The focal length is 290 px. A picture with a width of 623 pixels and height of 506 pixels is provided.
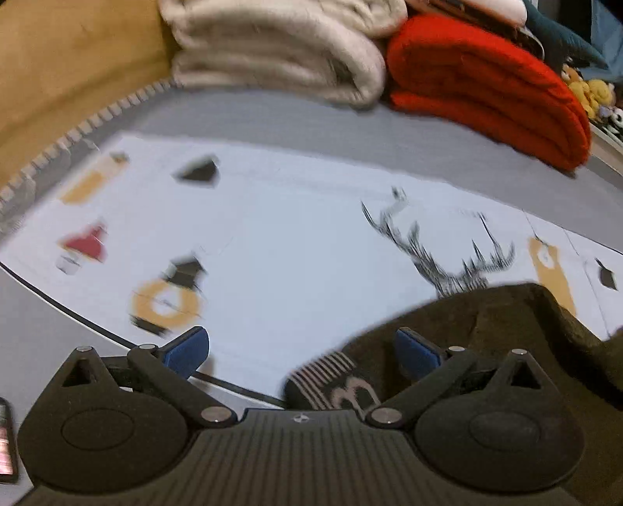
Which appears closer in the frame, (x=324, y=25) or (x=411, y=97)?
(x=324, y=25)

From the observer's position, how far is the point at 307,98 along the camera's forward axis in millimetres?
559

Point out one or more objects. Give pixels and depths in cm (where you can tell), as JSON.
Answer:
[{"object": "pale blue printed mat", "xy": [292, 234], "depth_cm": 26.0}, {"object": "striped waistband", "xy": [323, 374]}, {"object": "red blanket", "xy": [487, 86], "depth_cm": 44.2}]

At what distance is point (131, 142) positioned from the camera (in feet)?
1.291

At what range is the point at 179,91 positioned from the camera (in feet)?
1.987

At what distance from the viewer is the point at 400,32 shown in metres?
0.461

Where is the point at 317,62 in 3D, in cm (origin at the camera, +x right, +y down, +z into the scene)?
(3.0, -41.5, 50.7)

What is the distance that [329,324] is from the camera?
199 millimetres

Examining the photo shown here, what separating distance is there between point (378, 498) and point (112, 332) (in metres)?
0.211

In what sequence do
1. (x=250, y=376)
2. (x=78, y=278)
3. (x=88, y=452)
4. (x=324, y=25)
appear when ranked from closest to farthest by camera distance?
(x=88, y=452) → (x=250, y=376) → (x=78, y=278) → (x=324, y=25)

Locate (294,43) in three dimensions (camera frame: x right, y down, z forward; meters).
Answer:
(-0.020, -0.459, 0.490)

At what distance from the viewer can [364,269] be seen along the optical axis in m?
0.235

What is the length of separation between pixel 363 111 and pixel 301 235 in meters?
0.414

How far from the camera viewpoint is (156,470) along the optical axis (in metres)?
0.038

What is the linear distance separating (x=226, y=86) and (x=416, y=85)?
0.442 m

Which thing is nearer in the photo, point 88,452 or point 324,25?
point 88,452

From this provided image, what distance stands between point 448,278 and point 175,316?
0.737 feet

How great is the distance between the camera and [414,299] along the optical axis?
216 mm
